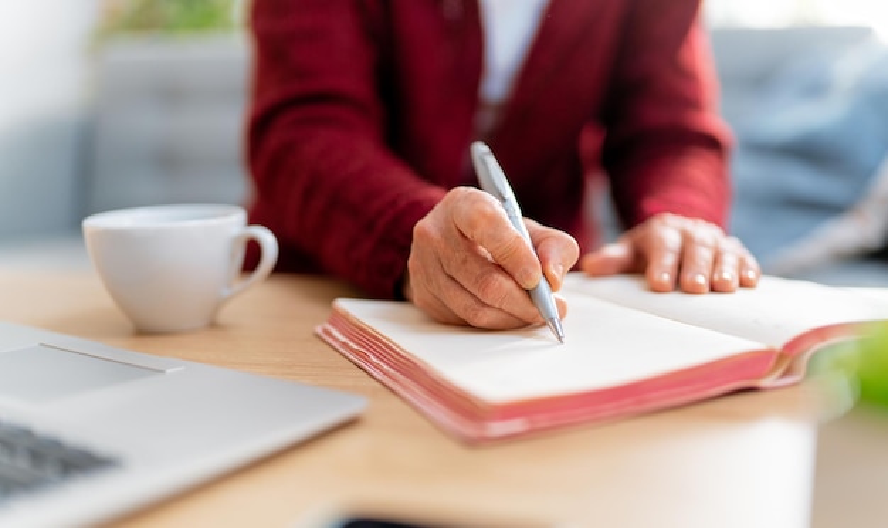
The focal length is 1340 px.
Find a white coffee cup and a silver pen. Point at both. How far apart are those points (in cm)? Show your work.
White coffee cup: pixel (175, 261), depth: about 76.2 cm
Silver pen: pixel (512, 212), depth: about 74.0 cm
Difference across the image: about 19.4 cm
Depth difference = 76.2 - 74.0 = 2.2 cm
Total distance = sqrt(difference across the image^2 + depth difference^2) = sqrt(19.4^2 + 2.2^2) = 19.5 cm
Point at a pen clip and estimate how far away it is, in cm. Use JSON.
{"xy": [490, 172], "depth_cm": 78.0}
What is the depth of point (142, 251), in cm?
75.6
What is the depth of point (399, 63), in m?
1.073
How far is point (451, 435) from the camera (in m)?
0.591
